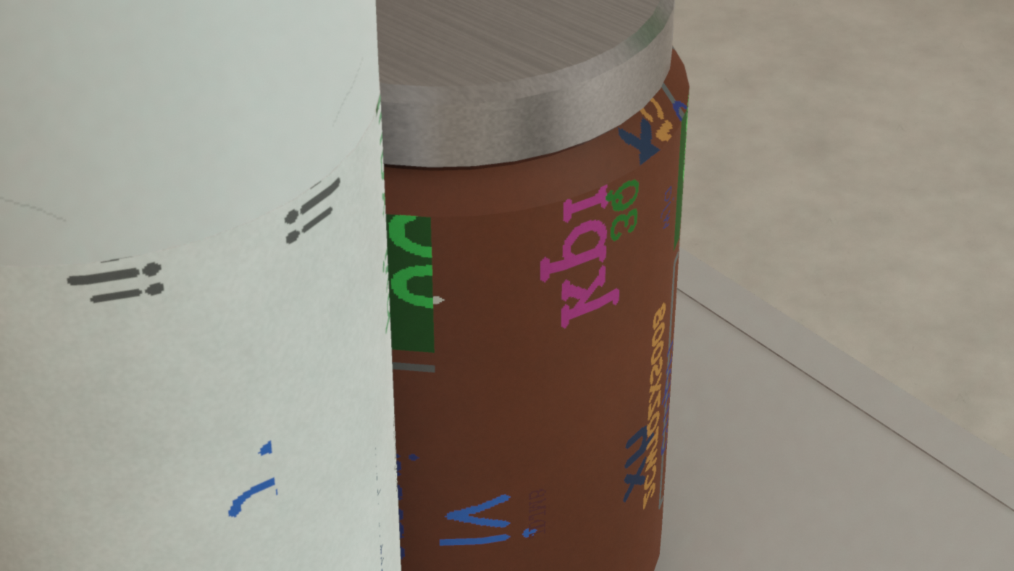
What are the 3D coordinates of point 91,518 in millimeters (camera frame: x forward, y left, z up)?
(246, 51, -29)

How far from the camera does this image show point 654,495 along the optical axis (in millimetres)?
372

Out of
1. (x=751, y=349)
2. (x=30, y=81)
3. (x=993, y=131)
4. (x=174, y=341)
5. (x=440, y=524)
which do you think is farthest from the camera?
(x=993, y=131)

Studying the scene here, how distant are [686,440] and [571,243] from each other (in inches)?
4.89

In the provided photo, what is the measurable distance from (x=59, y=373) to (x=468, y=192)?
0.297 ft

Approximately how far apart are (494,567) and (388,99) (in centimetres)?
9.5

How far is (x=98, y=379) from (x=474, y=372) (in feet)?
0.327

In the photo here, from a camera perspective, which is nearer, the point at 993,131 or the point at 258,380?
the point at 258,380

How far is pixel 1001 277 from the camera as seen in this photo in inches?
58.30

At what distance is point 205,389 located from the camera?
9.43 inches

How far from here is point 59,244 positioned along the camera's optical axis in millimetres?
222

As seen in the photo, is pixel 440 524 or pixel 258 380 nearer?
pixel 258 380

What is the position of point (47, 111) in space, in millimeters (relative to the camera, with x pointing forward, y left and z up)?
(212, 49, 19)

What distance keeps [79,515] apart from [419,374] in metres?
0.088

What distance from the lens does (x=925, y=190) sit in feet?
5.172

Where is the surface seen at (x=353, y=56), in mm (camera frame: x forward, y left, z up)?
(237, 18, 27)

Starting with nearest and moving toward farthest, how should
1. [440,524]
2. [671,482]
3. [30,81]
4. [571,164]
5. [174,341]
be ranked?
[30,81], [174,341], [571,164], [440,524], [671,482]

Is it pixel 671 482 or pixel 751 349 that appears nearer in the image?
pixel 671 482

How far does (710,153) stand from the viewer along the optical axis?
5.316ft

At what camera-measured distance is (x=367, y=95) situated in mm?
245

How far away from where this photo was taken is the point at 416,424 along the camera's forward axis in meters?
0.330

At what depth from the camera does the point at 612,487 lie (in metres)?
0.354
